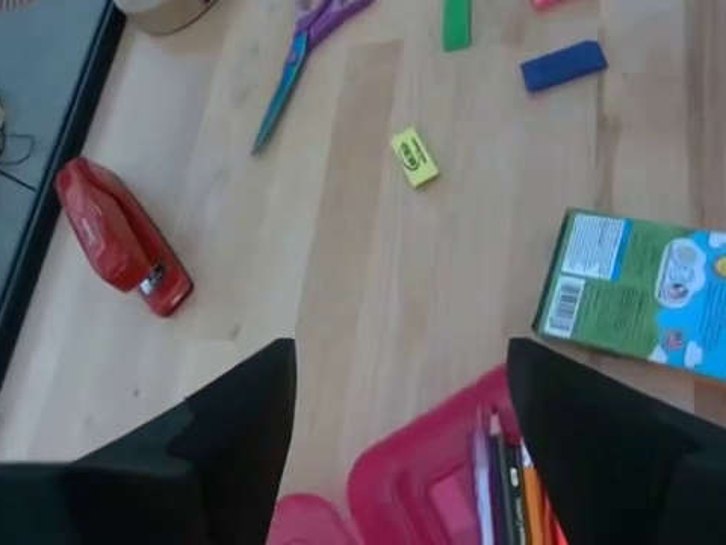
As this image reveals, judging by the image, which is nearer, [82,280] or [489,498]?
[489,498]

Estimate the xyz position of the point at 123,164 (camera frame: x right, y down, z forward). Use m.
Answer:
(-0.233, -0.105, 0.474)

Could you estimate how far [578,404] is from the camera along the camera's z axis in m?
0.08

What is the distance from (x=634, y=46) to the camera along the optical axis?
308 millimetres

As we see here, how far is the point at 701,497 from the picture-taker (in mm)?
54

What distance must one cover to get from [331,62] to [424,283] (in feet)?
0.70

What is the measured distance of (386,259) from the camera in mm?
330

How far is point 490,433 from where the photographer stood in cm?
25.2

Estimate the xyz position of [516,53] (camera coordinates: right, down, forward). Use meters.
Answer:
(0.106, -0.151, 0.340)

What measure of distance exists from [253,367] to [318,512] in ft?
0.67

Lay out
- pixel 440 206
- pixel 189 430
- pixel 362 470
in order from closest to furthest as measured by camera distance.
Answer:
1. pixel 189 430
2. pixel 362 470
3. pixel 440 206

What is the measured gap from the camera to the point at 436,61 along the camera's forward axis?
36.5 centimetres

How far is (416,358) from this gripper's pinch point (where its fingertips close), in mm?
196

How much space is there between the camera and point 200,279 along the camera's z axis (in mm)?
390

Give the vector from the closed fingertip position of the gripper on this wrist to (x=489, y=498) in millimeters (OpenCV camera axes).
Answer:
(54, 93, 133)

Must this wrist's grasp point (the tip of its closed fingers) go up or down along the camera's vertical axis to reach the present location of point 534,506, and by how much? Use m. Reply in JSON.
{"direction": "down", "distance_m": 0.094}

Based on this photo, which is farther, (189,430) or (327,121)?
(327,121)

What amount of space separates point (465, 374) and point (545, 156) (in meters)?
0.14

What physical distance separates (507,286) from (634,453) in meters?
0.23

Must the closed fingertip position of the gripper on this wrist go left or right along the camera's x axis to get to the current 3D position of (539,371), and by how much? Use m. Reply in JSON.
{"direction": "right", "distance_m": 0.023}

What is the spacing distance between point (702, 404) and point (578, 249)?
95 mm

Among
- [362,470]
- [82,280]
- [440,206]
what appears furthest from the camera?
[82,280]

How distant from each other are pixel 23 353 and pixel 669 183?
1.738 ft

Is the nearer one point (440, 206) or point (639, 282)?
point (639, 282)

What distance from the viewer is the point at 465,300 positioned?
0.985ft

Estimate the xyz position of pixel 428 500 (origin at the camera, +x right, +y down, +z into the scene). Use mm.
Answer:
(35, 120, 256)

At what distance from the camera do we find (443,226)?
1.054ft
